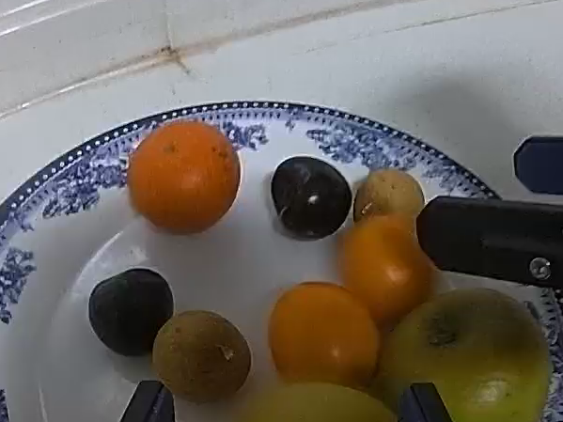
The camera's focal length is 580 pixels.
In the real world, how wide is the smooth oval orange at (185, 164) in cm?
Approx. 4.0 centimetres

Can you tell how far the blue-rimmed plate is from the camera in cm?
Approx. 16.6 centimetres

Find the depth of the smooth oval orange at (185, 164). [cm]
Approx. 19.0 centimetres

